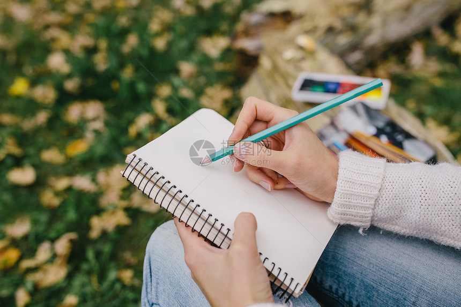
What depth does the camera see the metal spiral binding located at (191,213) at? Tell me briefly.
Somewhere near 293 millimeters.
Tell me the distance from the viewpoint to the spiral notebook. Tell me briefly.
Depth: 311 millimeters.
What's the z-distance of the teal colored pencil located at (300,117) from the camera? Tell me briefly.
308 millimeters or so.
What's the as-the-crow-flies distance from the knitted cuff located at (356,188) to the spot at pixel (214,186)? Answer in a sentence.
I'd say 130 millimeters.
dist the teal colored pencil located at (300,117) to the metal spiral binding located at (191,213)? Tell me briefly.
Close to 130 millimeters.
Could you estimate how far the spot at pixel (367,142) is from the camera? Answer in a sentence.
It's about 421 millimeters away.
